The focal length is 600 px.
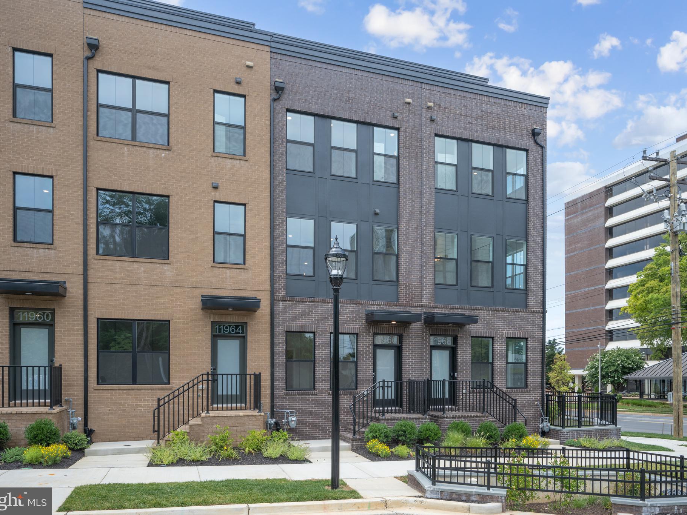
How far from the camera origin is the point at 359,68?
18994 mm

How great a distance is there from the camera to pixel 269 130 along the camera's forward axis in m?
17.7

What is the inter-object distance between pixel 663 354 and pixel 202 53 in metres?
56.0

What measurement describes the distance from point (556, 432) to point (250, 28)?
15519 mm

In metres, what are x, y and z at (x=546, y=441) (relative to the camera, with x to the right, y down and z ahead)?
(5.46, 4.95, 16.07)

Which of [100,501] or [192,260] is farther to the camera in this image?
[192,260]

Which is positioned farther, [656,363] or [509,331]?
[656,363]

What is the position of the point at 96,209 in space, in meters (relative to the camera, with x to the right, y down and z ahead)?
(-6.51, -1.25, 15.97)

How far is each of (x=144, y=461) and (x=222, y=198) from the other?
7.34m

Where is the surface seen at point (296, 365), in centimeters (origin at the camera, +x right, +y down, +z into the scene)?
(-136, 317, 1762)

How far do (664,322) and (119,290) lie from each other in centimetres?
3918

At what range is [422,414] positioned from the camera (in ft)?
58.7

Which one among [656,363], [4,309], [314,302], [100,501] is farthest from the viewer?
[656,363]

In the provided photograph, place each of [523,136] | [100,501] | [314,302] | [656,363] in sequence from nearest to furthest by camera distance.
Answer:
[100,501], [314,302], [523,136], [656,363]

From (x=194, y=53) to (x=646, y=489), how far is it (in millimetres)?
15448

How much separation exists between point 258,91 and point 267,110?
62 centimetres

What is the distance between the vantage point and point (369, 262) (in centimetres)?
1875

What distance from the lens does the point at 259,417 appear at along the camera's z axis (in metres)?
15.4

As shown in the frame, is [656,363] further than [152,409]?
Yes

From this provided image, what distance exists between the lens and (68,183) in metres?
15.7

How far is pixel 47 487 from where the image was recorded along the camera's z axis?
34.6 feet

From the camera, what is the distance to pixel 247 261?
17.2 meters

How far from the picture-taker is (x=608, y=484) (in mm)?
11173
